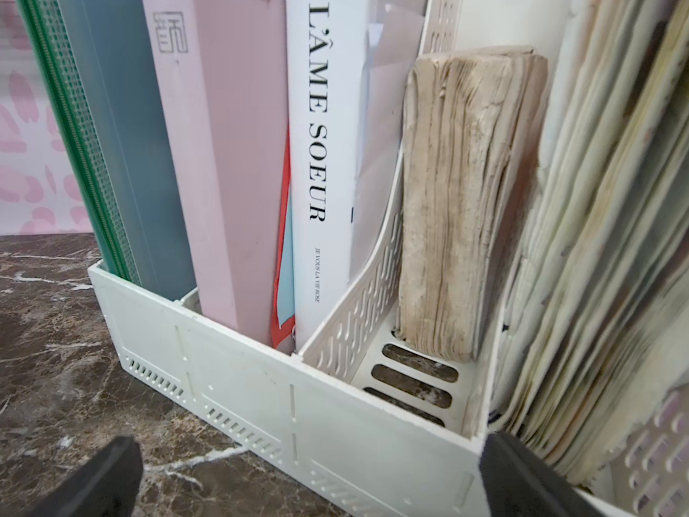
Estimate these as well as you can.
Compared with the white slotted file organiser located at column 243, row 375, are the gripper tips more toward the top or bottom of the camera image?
Bottom
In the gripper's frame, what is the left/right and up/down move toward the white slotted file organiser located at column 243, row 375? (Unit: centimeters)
3.5 cm left, 5.1 cm down
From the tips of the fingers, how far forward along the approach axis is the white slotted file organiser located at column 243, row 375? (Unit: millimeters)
Approx. 80 mm
